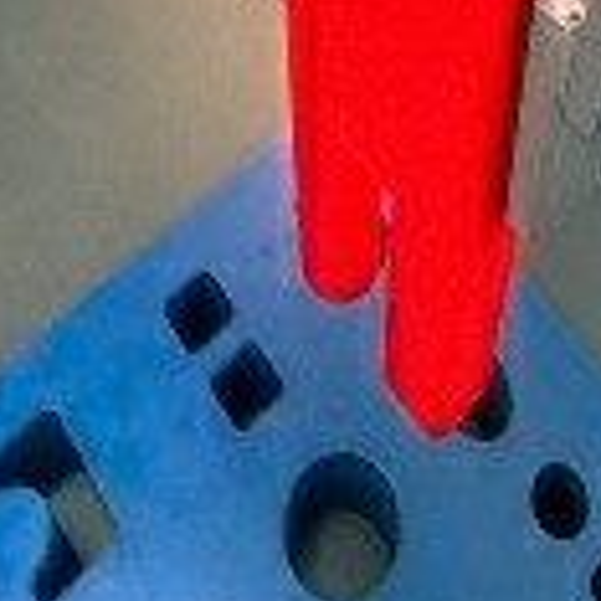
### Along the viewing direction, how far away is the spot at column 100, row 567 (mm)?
About 295 mm.

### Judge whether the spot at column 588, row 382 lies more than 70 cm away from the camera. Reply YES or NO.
NO.

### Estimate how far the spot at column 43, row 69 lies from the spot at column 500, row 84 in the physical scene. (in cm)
About 38.1 cm.

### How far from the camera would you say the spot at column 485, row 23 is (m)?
About 0.109 m.

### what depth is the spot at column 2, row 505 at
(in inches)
About 12.0 in.

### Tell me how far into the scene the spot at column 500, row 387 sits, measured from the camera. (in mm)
About 327 mm.

